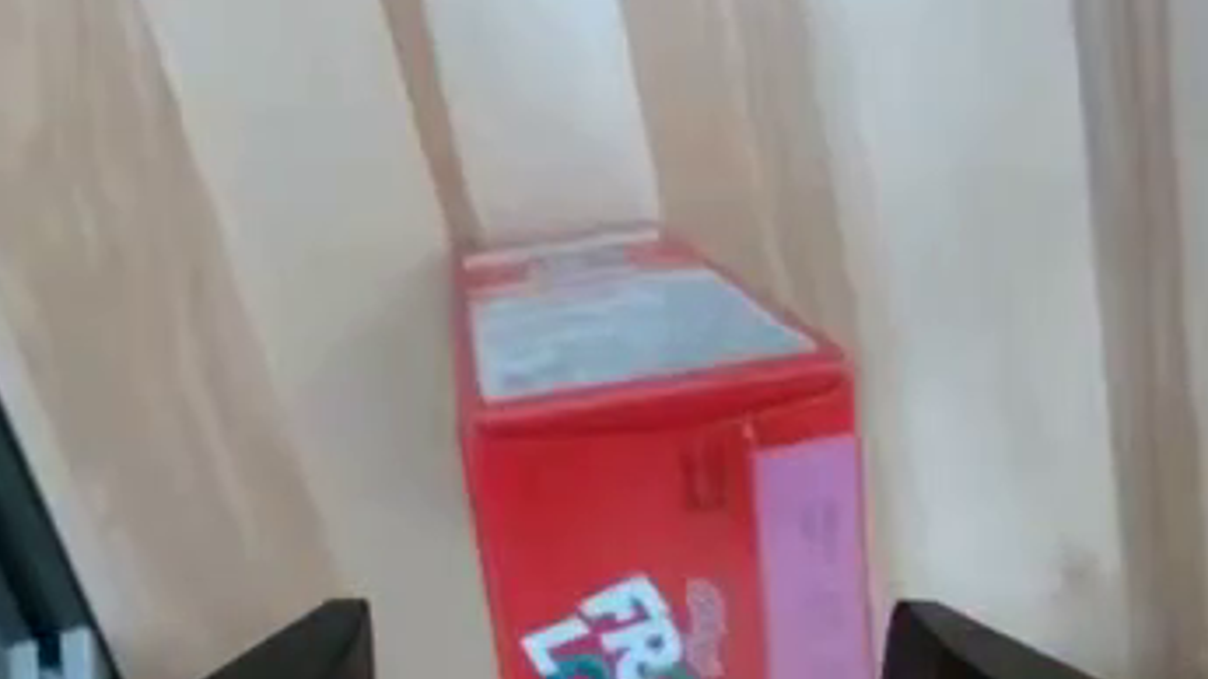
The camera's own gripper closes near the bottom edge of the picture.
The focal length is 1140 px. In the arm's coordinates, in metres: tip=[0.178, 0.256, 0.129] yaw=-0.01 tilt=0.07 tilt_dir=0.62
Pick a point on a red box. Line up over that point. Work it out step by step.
Red box: at (653, 400)
Going straight down, the gripper lands at: (619, 588)
Gap right in the image: about 0.004 m
Gap up in the image: about 0.020 m
Image right, in the arm's axes = (cos(yaw), sin(yaw)) = (cos(-0.01), sin(-0.01)) = (1.000, -0.010)
Image up, in the arm's axes = (-sin(yaw), cos(yaw)) = (0.010, 1.000)
Move = gap right * image right + gap up * image up = 0.004 * (1.000, -0.010) + 0.020 * (0.010, 1.000) = (0.004, 0.020) m
Target = tip + move = (0.178, 0.256) + (0.004, 0.020) = (0.182, 0.276) m
Distance to move = sqrt(0.004^2 + 0.020^2) = 0.02040 m
Lined up already (within 0.02 m)? 0.02040 >= 0.02, so no
